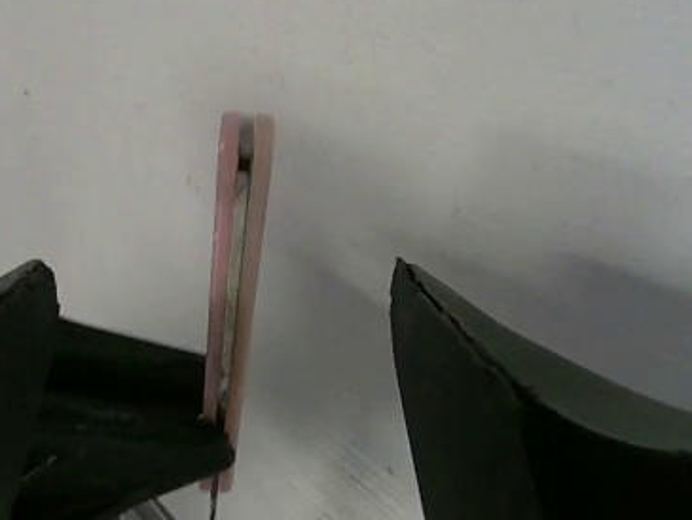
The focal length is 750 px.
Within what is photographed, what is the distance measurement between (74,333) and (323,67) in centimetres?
12.2

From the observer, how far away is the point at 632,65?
16.6 centimetres

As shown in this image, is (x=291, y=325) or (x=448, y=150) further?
(x=291, y=325)

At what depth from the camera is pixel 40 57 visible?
0.416m

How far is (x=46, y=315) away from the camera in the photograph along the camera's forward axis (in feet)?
0.457

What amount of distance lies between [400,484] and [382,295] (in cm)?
6.6

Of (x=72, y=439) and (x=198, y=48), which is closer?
(x=72, y=439)

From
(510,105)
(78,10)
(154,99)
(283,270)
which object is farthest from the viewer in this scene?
(78,10)

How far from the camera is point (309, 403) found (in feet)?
0.945

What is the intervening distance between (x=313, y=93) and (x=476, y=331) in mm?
152

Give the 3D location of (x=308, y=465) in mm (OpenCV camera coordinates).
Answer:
(-16, 80, 299)

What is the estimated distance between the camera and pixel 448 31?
19.9 cm

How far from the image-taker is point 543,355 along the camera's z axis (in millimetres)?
103

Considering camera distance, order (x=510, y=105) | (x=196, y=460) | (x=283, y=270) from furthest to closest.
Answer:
(x=283, y=270) > (x=510, y=105) > (x=196, y=460)

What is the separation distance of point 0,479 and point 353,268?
149mm

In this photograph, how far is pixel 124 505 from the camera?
0.175 metres

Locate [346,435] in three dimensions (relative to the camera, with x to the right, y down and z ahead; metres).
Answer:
(-0.001, 0.063, 0.276)

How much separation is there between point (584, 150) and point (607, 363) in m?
0.052

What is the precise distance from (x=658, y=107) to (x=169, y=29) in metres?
0.207

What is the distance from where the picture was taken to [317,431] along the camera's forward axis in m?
0.289

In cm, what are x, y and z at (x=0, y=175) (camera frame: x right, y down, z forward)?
(-25.7, -6.2, 52.5)

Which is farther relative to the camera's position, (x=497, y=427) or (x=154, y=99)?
(x=154, y=99)

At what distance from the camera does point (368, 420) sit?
264 mm
